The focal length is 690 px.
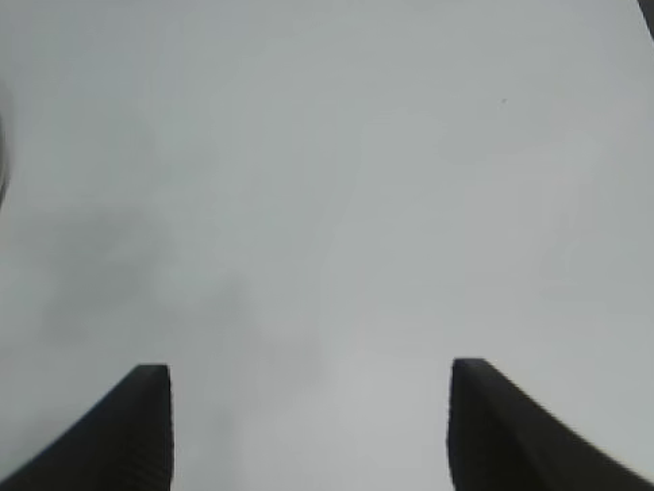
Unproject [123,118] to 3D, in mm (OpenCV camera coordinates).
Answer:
(-154, -96, 519)

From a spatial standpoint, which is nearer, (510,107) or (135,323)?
(135,323)

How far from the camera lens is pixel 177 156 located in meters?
0.492

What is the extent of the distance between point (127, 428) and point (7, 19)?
616 millimetres

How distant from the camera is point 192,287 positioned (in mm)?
416

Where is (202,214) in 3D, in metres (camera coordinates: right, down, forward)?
(-0.083, -0.021, 0.455)

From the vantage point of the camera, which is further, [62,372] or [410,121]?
[410,121]

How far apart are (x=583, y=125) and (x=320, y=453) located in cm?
31.7

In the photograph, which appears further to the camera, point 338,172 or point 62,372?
point 338,172

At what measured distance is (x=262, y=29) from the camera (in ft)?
1.971

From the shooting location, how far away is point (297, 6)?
0.626 metres

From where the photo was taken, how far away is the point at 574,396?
373 mm

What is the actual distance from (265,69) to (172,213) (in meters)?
0.170

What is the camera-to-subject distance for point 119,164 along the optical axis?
48.5 cm

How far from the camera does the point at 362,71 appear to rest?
0.561 m

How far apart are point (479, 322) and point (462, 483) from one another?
29.6cm

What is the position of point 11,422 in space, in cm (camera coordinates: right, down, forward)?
(-16.4, 9.2, 35.8)

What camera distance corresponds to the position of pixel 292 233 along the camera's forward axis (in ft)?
1.462

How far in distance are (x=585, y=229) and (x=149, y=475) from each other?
39.7cm

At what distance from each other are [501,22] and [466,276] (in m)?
0.288

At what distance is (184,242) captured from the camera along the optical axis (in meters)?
0.439
